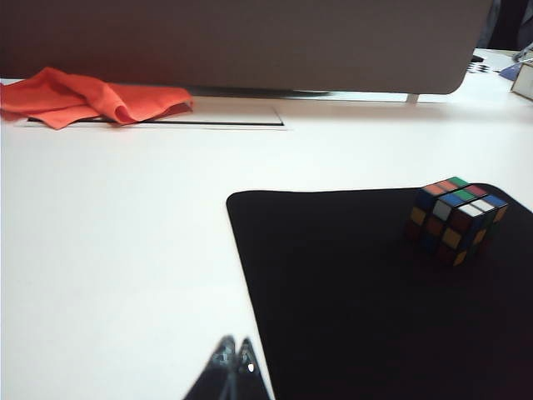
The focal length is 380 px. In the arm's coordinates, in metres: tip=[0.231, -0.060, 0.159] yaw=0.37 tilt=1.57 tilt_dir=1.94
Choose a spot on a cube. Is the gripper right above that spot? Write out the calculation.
Cube: pixel (454, 221)
Going straight down, the gripper lands: below the image
Error right in the image ≈ 0.177 m
Error up in the image ≈ 0.223 m
Image right, in the arm's axes = (cos(yaw), sin(yaw)) = (cos(0.37), sin(0.37)) = (0.932, 0.362)
Image up, in the arm's axes = (-sin(yaw), cos(yaw)) = (-0.362, 0.932)
Move = error right × image right + error up × image up = 0.177 × (0.932, 0.362) + 0.223 × (-0.362, 0.932) = (0.084, 0.272) m
Target = tip + move = (0.231, -0.060) + (0.084, 0.272) = (0.315, 0.212) m
Distance to move = √(0.084² + 0.272²) = 0.285 m
Lined up (within 0.02 m)? 0.285 ≥ 0.02, so no
